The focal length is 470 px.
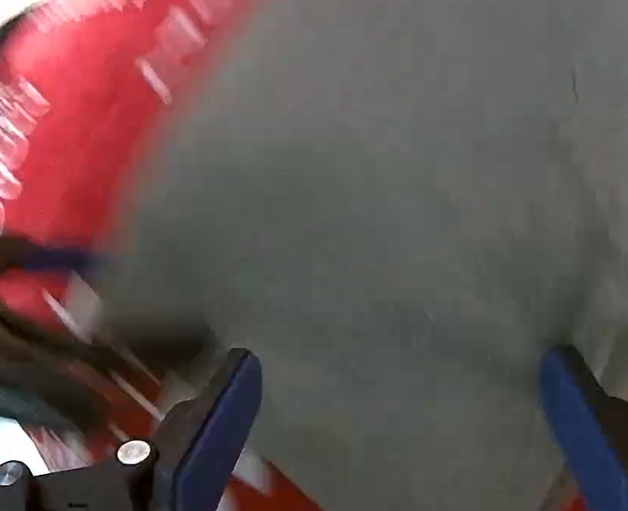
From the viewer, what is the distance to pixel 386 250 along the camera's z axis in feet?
0.545

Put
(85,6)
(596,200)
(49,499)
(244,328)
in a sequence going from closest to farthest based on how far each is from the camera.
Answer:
(49,499) → (596,200) → (244,328) → (85,6)

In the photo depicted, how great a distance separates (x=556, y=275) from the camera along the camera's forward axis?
13.8cm

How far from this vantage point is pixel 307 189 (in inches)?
7.40

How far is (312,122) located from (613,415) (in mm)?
159

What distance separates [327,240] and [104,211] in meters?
0.196

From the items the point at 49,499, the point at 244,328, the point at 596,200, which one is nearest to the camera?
the point at 49,499

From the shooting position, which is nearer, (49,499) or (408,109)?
(49,499)

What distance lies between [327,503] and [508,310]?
0.330 ft

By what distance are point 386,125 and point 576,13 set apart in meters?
0.096

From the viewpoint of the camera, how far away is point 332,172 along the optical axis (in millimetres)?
184

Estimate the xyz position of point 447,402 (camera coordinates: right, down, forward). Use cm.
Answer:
(4.3, 5.0, 14.8)

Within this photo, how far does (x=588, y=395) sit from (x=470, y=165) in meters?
0.096

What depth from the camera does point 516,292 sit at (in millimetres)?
143

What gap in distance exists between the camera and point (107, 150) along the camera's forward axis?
328 millimetres

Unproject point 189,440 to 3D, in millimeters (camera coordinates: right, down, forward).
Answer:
(-25, 36, 86)

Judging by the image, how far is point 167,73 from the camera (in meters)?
0.324

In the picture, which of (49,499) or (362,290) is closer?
(49,499)

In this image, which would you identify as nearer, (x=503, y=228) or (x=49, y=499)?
(x=49, y=499)

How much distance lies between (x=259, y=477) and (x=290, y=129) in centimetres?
14.8

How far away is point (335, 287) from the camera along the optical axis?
17.3cm

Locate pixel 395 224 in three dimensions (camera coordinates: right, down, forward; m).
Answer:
(0.029, -0.011, 0.167)

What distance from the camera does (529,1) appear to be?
6.55 inches
